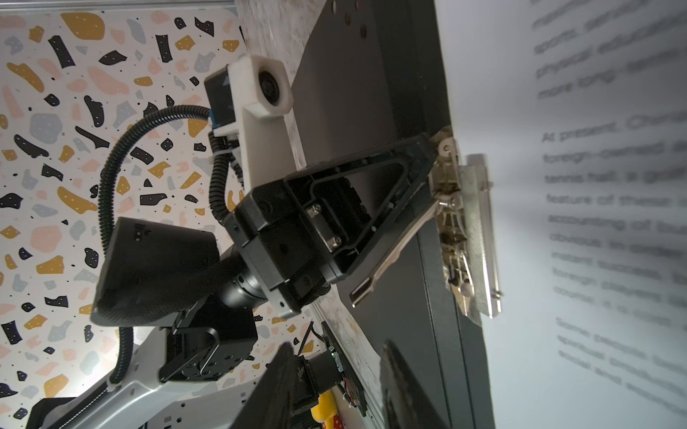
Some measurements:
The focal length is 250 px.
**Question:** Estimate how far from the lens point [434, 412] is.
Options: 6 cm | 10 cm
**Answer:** 6 cm

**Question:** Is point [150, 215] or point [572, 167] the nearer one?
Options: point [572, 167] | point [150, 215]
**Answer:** point [572, 167]

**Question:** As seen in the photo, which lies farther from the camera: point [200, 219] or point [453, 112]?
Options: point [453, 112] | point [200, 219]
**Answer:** point [200, 219]

